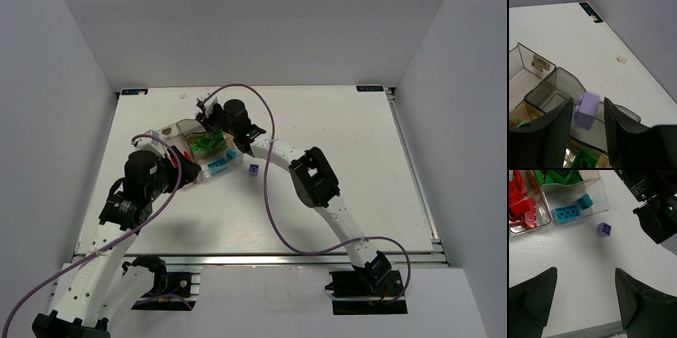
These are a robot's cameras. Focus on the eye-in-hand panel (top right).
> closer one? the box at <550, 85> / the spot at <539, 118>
The nearer one is the spot at <539, 118>.
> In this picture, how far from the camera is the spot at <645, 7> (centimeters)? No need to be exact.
I'd estimate 32 cm.
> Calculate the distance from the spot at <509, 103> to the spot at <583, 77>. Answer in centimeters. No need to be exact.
Around 15 cm.
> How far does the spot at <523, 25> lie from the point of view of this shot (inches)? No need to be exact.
About 14 in from the camera.
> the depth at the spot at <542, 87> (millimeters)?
212 mm or so.
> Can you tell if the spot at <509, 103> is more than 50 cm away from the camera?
Nope.
